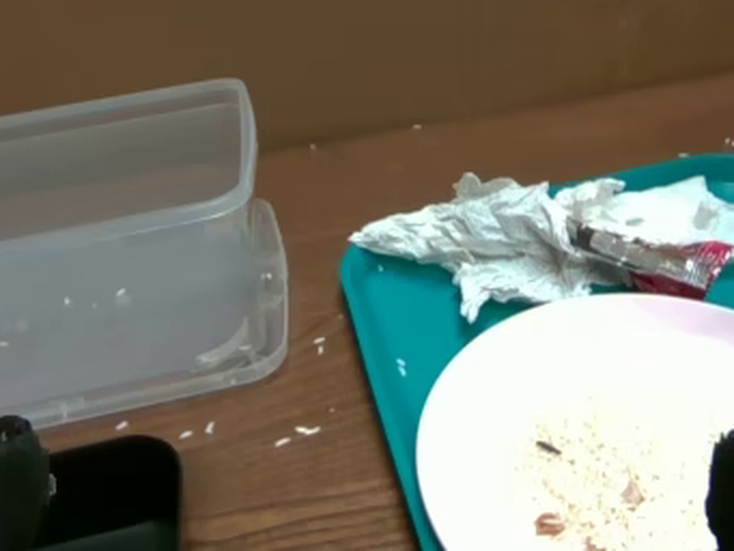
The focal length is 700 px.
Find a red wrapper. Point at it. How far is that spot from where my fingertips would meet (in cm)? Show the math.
Where the fingertips would meet: pixel (372, 456), depth: about 9.5 cm
Red wrapper: pixel (651, 259), depth: about 35.0 cm
Ahead = object depth - fingertip depth = 35.0 - 9.5 = 25.5 cm
Right of the fingertips: about 13.7 cm
Down from the fingertips: about -0.9 cm
Straight-line distance = sqrt(ahead^2 + right^2 + down^2) = sqrt(25.5^2 + 13.7^2 + (-0.9)^2) = 29.0 cm
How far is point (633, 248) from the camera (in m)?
0.357
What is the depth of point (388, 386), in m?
0.336
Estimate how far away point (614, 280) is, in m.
0.369
